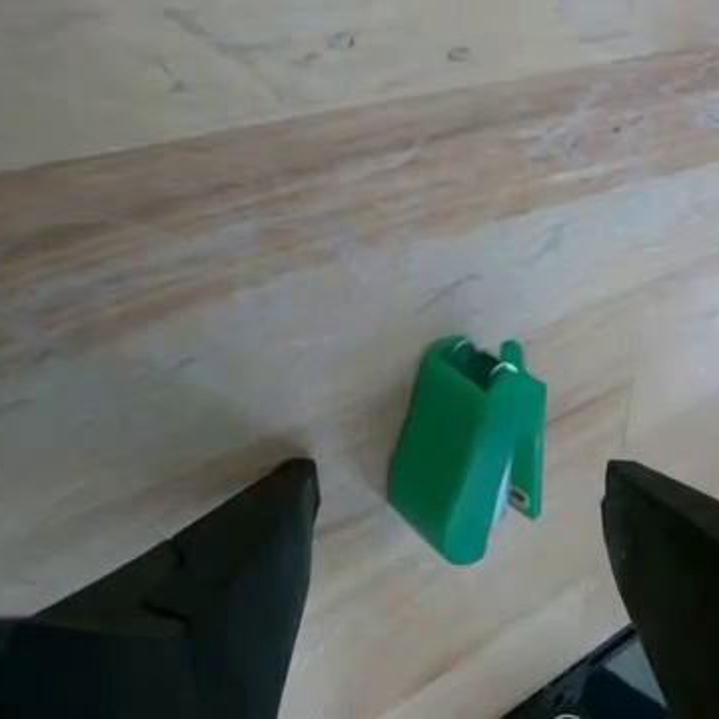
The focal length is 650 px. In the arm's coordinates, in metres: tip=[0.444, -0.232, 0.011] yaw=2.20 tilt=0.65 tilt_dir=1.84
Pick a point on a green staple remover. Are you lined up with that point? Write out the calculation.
Green staple remover: pixel (468, 450)
Spot straight below the gripper: (452, 479)
Gap right in the image ≈ 0.002 m
Gap up in the image ≈ 0.006 m
Image right, in the arm's axes = (cos(yaw), sin(yaw)) = (cos(2.20), sin(2.20)) = (-0.589, 0.808)
Image up, in the arm's axes = (-sin(yaw), cos(yaw)) = (-0.808, -0.589)
Move = gap right · image right + gap up · image up = 0.002 · (-0.589, 0.808) + 0.006 · (-0.808, -0.589) = (-0.006, -0.002) m
New position = tip + move = (0.444, -0.232) + (-0.006, -0.002) = (0.438, -0.234) m
Length of the move = √((-0.006)² + (-0.002)²) = 0.006 m
Lined up (within 0.02 m)? 0.006 < 0.02, so yes
